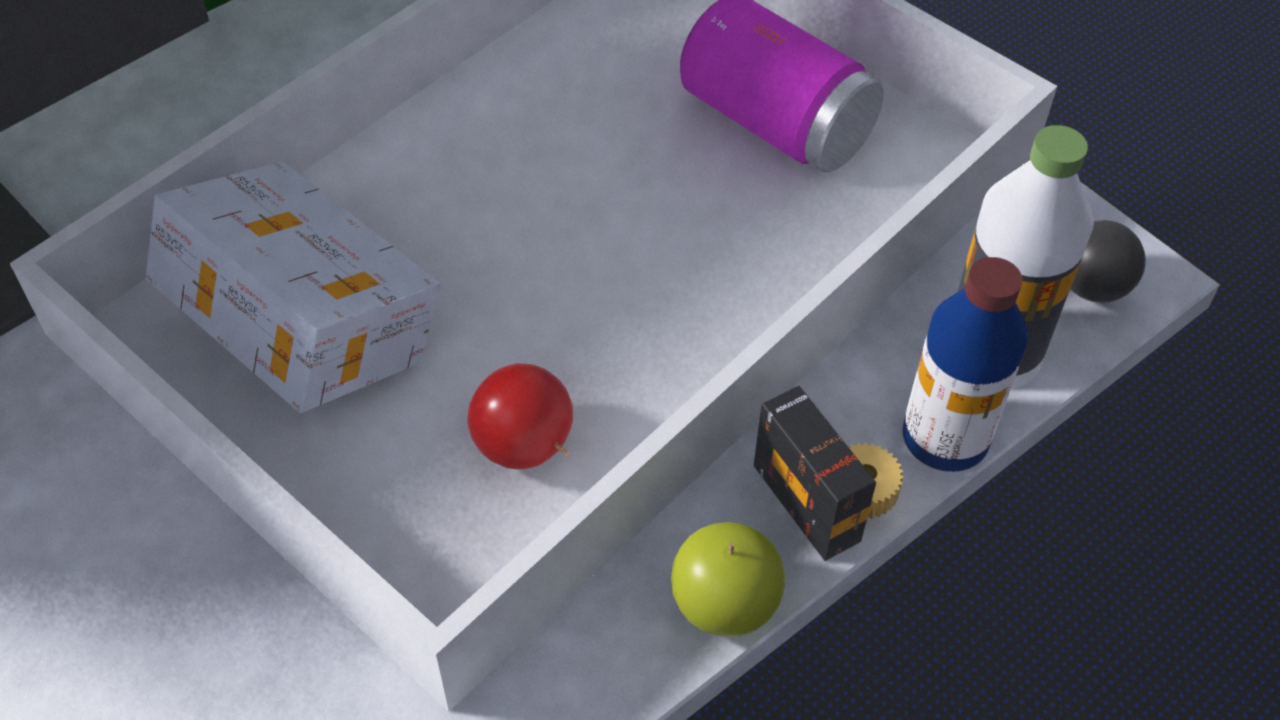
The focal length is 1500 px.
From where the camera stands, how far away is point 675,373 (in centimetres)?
99.9

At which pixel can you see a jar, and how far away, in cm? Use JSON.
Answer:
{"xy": [781, 83], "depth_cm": 106.3}

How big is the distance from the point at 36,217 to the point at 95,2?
0.566 feet

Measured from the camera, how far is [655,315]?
1.029 meters

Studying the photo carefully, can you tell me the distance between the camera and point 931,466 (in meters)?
0.960

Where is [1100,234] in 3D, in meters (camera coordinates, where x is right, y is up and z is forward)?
(0.310, 0.084, 1.007)

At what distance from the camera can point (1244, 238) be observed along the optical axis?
7.585 feet

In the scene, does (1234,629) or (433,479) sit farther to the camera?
(1234,629)

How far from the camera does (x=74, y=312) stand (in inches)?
36.77

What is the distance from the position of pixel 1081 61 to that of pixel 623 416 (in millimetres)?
1829

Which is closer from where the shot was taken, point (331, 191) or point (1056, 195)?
point (1056, 195)

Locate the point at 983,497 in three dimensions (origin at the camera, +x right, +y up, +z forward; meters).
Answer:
(0.466, -0.186, 2.028)

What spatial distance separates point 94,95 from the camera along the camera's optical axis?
1.157 meters

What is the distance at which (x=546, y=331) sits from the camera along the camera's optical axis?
1020 millimetres

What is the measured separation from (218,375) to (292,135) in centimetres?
19.2

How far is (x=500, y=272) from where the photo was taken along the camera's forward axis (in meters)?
1.050

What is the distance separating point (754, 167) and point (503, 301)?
0.222m

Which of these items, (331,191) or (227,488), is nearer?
(227,488)
